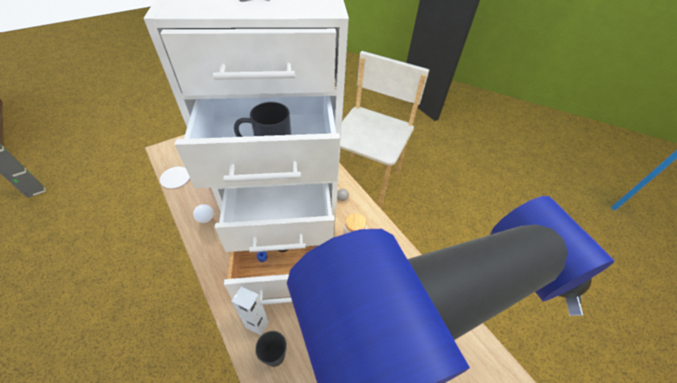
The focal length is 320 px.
the ball at pixel <203, 213> depth estimate - 97.5 cm
the spot at pixel <196, 296> camera depth - 181.3 cm
the cup at pixel <271, 348> behind the box at pixel <251, 310> (depth) - 10.4 cm
the spot at pixel <411, 367> compared to the spot at pixel <284, 205>, nearer - the spot at pixel <411, 367>
farther item, the spot at pixel <431, 209> vs the spot at pixel <273, 211> - the spot at pixel <431, 209>
the coaster at pixel <174, 177> distance to camera - 112.2 cm
